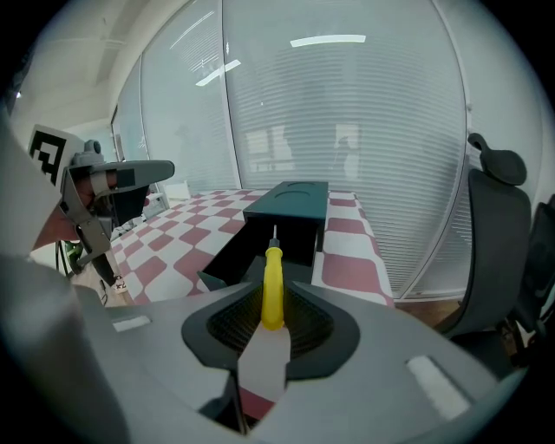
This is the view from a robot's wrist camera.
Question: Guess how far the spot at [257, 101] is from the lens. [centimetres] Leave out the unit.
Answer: 44.5

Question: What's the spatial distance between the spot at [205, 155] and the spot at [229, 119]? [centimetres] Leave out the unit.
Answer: 27.1

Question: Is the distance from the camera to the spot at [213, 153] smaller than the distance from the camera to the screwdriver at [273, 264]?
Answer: nope

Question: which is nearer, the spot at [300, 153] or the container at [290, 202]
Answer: container at [290, 202]

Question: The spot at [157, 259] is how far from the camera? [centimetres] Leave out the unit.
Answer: 22.1

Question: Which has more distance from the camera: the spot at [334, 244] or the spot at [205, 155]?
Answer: spot at [205, 155]

